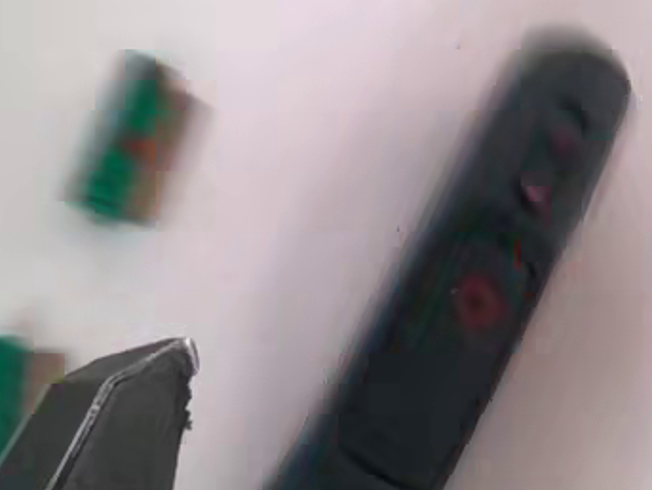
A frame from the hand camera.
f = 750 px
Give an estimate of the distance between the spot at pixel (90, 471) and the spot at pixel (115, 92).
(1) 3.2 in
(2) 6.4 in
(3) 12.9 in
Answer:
(2) 6.4 in
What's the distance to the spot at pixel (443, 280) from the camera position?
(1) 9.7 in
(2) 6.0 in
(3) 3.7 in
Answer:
(2) 6.0 in
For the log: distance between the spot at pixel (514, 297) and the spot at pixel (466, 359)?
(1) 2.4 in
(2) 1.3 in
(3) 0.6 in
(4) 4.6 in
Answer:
(3) 0.6 in
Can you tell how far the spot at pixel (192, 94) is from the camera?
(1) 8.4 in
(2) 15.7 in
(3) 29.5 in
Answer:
(1) 8.4 in
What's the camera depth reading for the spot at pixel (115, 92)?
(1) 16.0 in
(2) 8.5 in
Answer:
(2) 8.5 in
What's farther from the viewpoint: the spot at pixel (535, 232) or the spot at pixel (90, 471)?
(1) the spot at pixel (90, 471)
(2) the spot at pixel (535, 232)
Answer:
(2) the spot at pixel (535, 232)
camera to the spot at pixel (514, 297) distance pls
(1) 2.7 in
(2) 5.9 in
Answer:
(2) 5.9 in
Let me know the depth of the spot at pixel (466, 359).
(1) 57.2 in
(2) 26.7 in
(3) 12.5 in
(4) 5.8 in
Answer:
(4) 5.8 in
